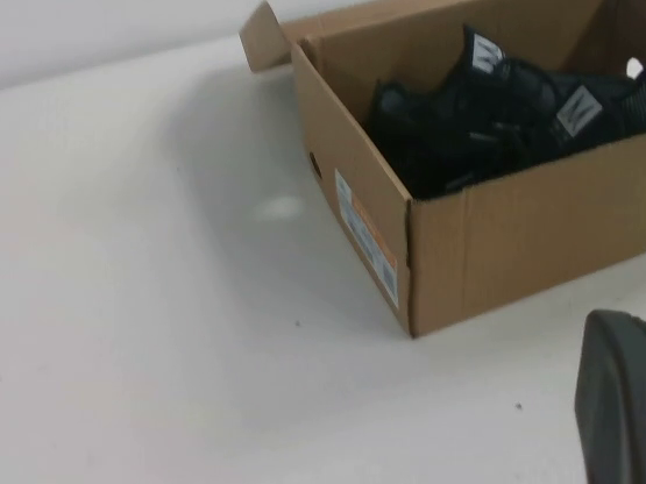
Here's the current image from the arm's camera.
(1) How wide should I open the fingers to get around the printed label at x=580, y=108 in centimetres?
Solution: Probably around 2.8cm.
(2) How far does the printed label at x=580, y=108 lie from the point of view of this shot in centimetres?
Solution: Its depth is about 48.9cm.
